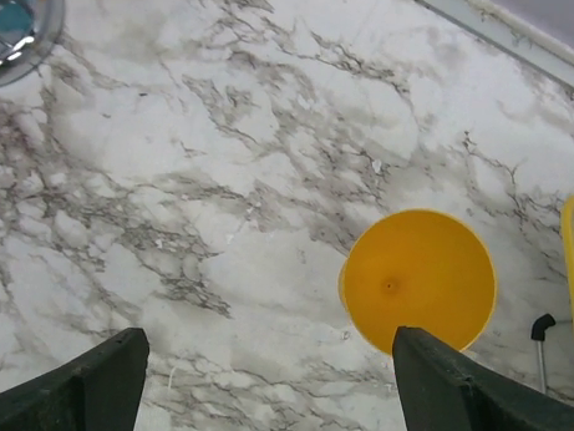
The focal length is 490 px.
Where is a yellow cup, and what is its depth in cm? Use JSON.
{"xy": [418, 269], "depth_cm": 32.2}
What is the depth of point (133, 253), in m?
0.440
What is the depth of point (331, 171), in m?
0.434
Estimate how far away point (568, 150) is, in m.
0.425
